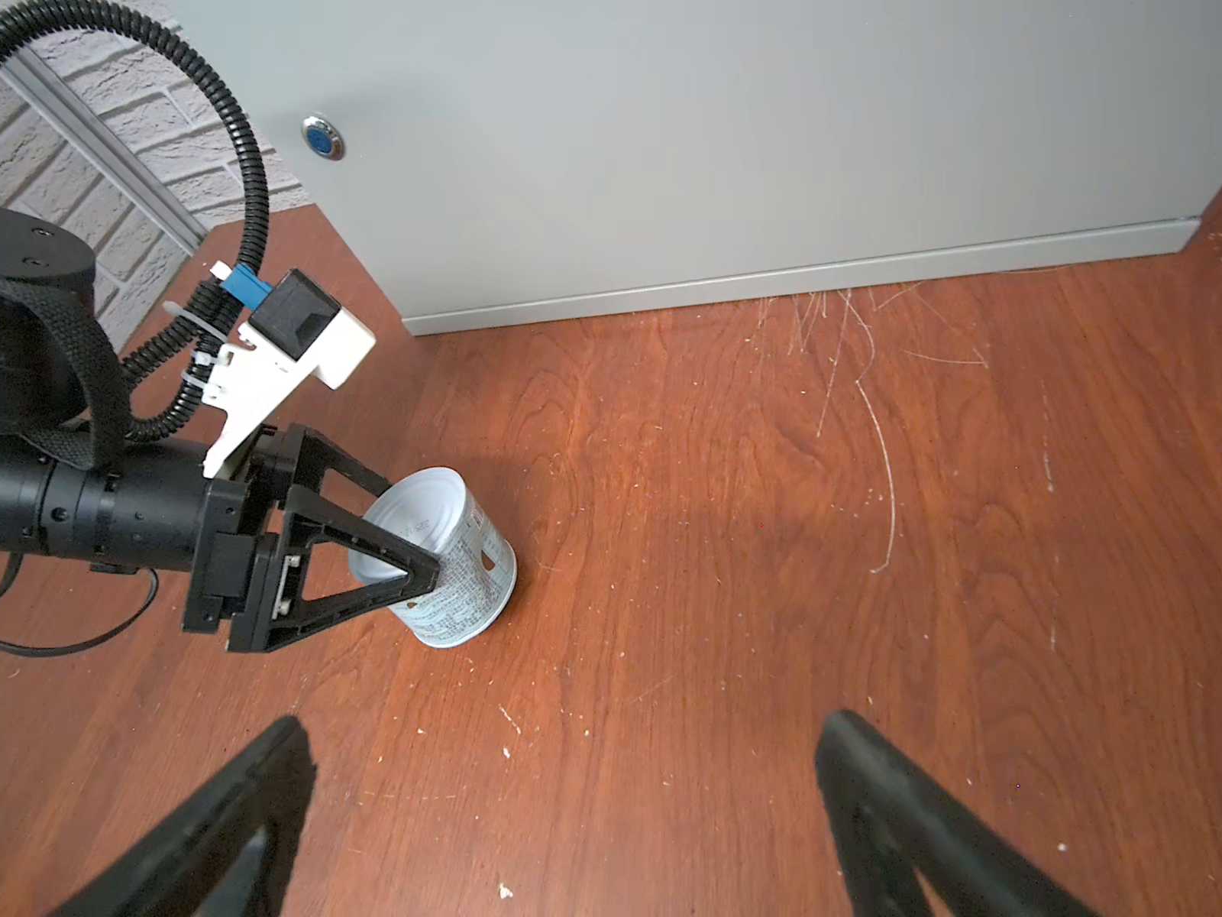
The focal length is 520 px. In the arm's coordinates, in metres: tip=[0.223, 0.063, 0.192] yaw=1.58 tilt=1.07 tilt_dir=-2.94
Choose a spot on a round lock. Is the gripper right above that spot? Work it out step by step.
Round lock: pixel (325, 141)
Going straight down, the gripper lands at: (693, 772)
Offset right in the image ≈ -0.165 m
Offset up in the image ≈ 0.330 m
Image right, in the arm's axes = (cos(yaw), sin(yaw)) = (cos(1.58), sin(1.58)) = (-0.009, 1.000)
Image up, in the arm's axes = (-sin(yaw), cos(yaw)) = (-1.000, -0.009)
Move = offset right × image right + offset up × image up = -0.165 × (-0.009, 1.000) + 0.330 × (-1.000, -0.009) = (-0.329, -0.168) m
Target = tip + move = (0.223, 0.063) + (-0.329, -0.168) = (-0.106, -0.105) m
Length of the move = √((-0.329)² + (-0.168)²) = 0.369 m
Lined up (within 0.02 m)? 0.369 ≥ 0.02, so no
